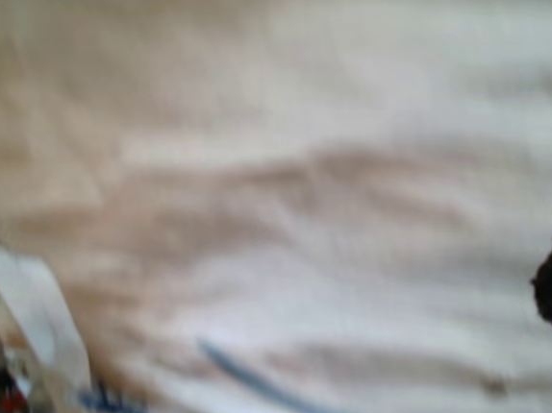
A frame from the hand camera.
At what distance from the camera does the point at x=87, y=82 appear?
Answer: Somewhere near 0.197 m.
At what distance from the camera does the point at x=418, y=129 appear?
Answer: Somewhere near 0.187 m.
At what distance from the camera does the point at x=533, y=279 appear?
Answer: Somewhere near 0.231 m.
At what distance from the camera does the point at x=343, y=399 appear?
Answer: Somewhere near 0.327 m.
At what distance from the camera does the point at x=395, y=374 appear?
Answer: Somewhere near 0.298 m.
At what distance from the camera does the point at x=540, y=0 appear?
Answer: Somewhere near 0.144 m.
